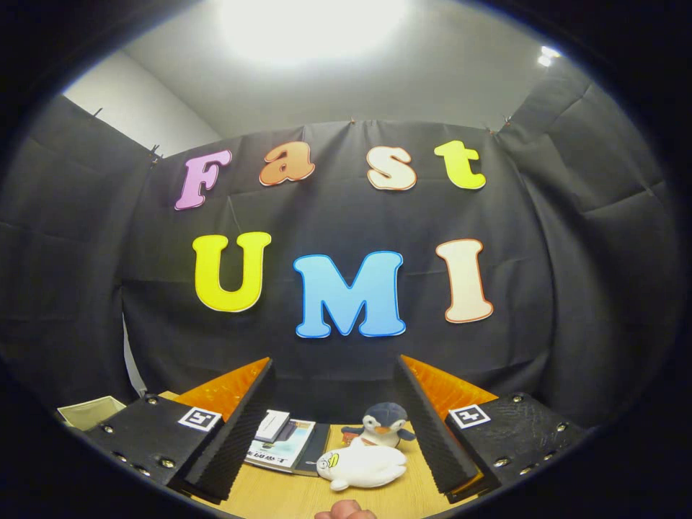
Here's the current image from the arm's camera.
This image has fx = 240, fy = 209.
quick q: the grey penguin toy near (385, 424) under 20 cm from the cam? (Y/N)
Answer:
N.
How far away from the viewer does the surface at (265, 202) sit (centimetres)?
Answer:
Roughly 79 cm from the viewpoint.
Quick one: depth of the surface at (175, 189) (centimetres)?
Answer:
The camera is 86 cm from the surface at (175, 189).
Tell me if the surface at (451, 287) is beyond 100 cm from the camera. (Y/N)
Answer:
N.
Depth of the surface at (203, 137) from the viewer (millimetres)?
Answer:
Estimated at 1767 mm.
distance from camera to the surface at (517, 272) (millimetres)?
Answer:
It's 603 mm away.
